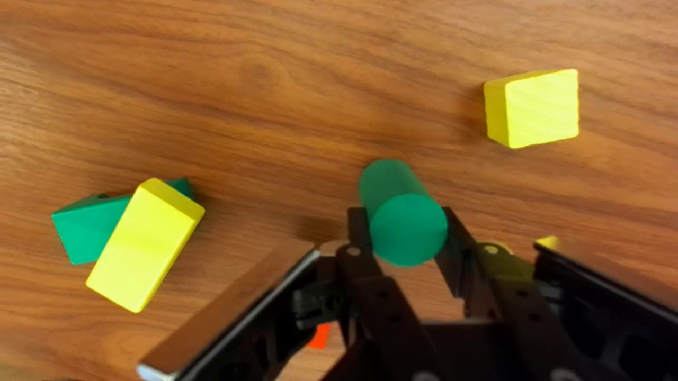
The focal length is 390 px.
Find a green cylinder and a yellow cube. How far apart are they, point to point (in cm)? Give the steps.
Green cylinder: pixel (406, 216), depth ≈ 14.8 cm
Yellow cube: pixel (531, 98), depth ≈ 16.1 cm
Gap in the image plane ≈ 7.2 cm
Depth gap = 16.1 - 14.8 = 1.3 cm
Straight-line distance = √(gap in the image plane² + depth gap²) = √(7.2² + 1.3²) = 7.3 cm
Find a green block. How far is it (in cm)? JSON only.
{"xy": [86, 220], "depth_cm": 19.2}
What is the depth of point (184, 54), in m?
0.195
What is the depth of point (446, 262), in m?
0.155
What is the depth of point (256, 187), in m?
0.213
